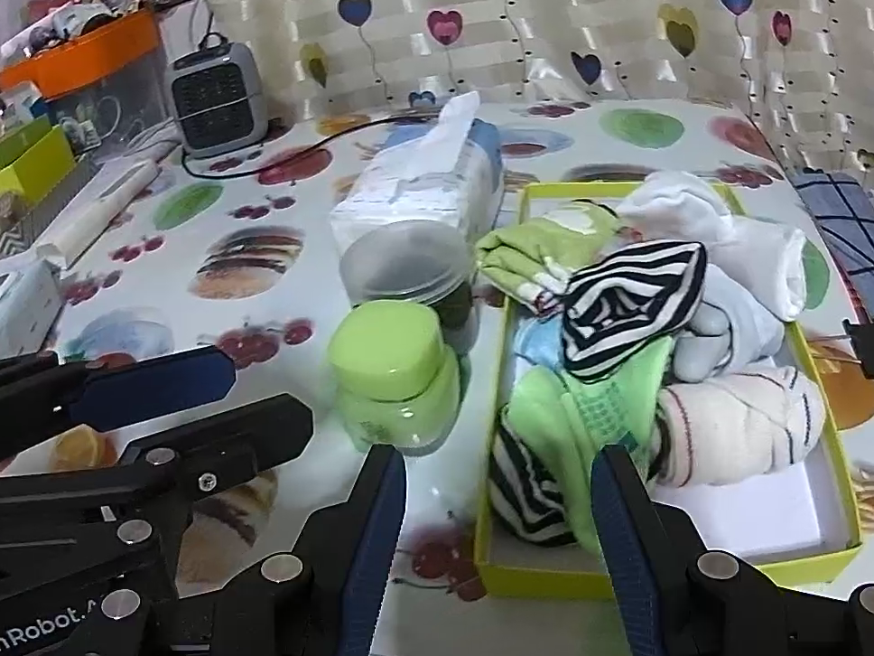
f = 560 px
2.5 centimetres wide hole, the green-lidded jar @ column 398, row 381 pass or not
Return a boolean. Answer: false
In this picture, how far from the camera is the green cloth @ column 564, row 417? Round it. Say it as you would aloud. Answer: twenty-two centimetres
Depth-wise, which is further back, the green-lidded jar @ column 398, row 381 or the lime-green box @ column 514, row 568? Answer: the green-lidded jar
